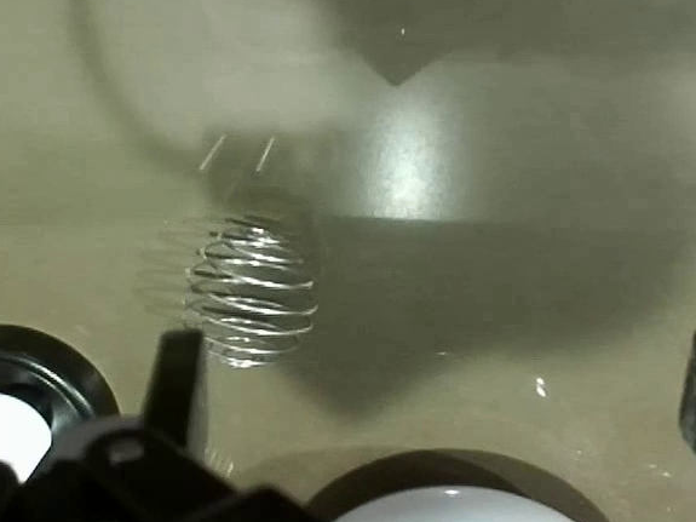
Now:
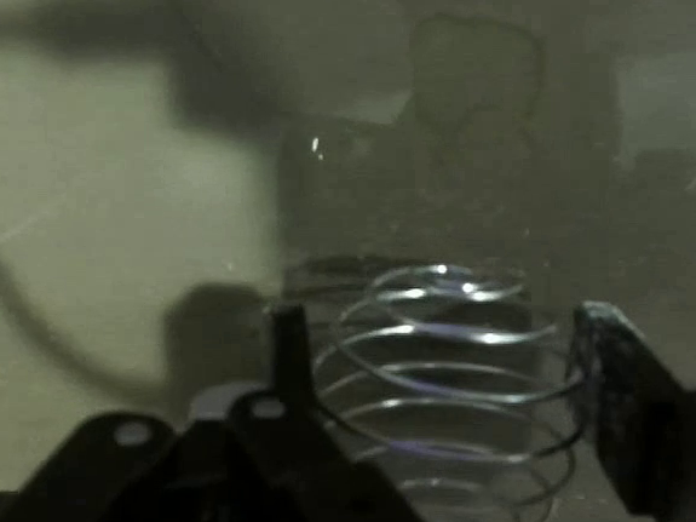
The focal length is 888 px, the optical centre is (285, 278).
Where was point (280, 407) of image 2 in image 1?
on the gripper
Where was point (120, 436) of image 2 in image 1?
on the gripper
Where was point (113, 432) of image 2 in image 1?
on the gripper
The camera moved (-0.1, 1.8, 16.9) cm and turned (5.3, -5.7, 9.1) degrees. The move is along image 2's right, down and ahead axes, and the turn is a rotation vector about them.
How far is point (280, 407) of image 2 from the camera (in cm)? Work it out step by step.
In image 1: it moves with the camera, so can't triangulate
Depth ≈ 12.5 cm
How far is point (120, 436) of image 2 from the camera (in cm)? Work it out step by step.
In image 1: it moves with the camera, so can't triangulate
Depth ≈ 11.5 cm
